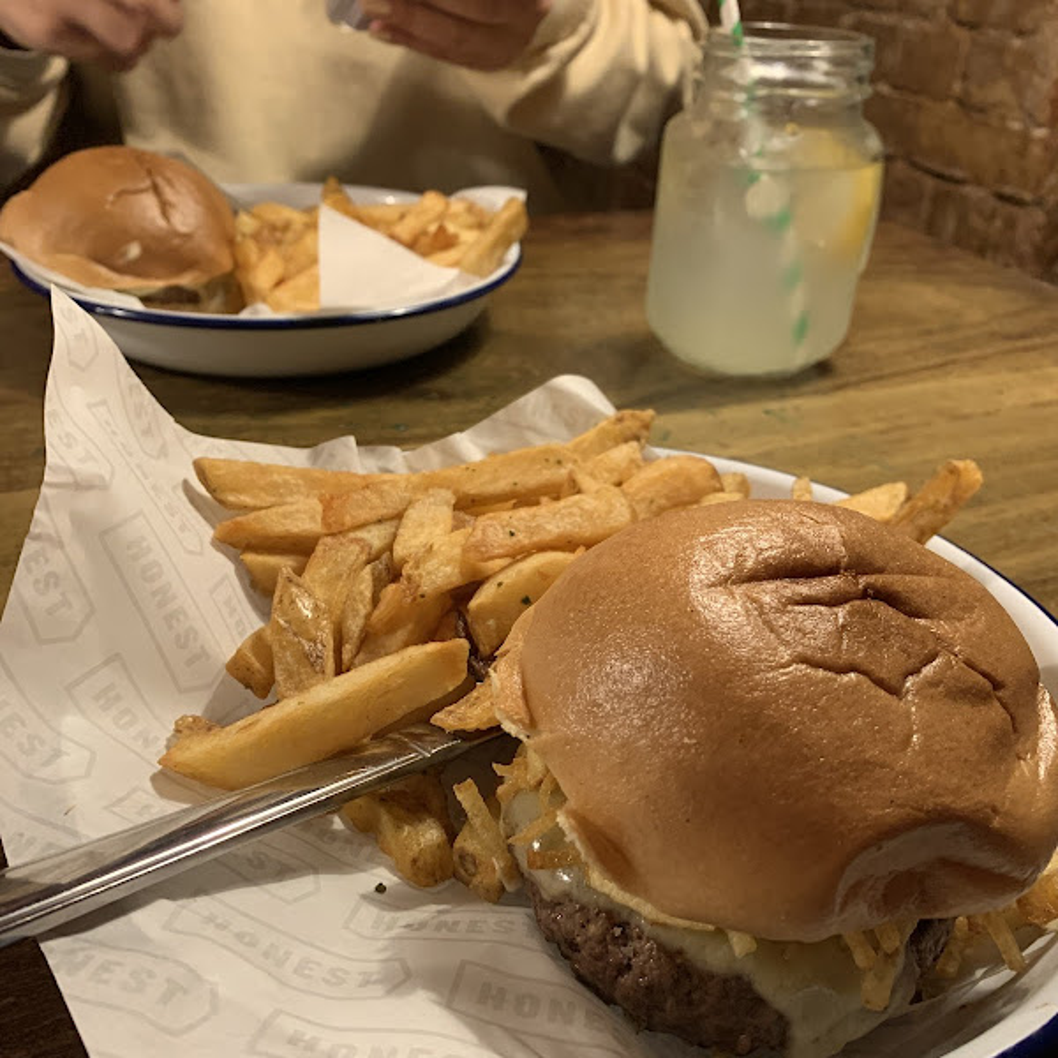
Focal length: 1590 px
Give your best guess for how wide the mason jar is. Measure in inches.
Somewhere near 3.3 inches.
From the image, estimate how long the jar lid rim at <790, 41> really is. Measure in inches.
Around 2.5 inches long.
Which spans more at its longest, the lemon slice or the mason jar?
The mason jar is bigger.
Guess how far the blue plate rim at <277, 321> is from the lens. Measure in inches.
Looks like 22.5 inches.
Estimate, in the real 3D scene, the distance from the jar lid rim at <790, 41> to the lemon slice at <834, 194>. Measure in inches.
Around 2.3 inches.
